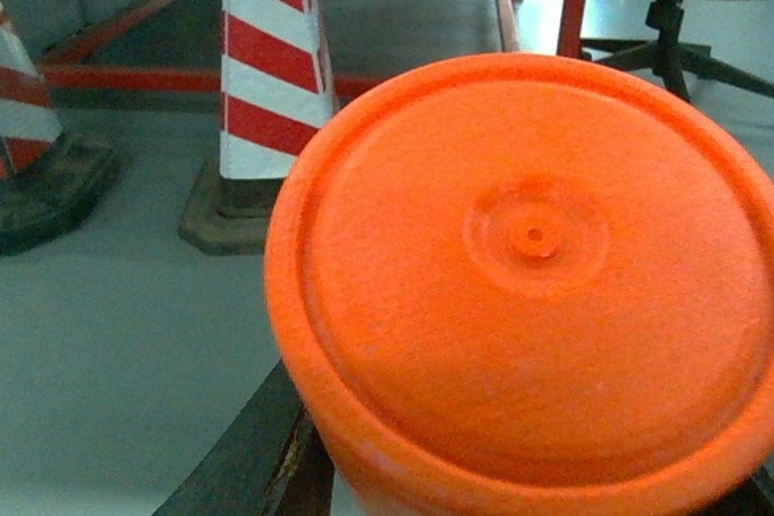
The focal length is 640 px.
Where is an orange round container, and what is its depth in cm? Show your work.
Position in the image: (543, 298)
Opposite edges: (308, 413), (771, 182)
Apparent span = √((771 − 308)² + (413 − 182)²) = 517 px
Physical span ≈ 5.1 cm
Depth = focal length × physical span / apparent span = 640 × 5.1 / 517 = 6.3 cm
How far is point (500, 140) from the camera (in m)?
0.065
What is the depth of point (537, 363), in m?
0.060
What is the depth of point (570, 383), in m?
0.059
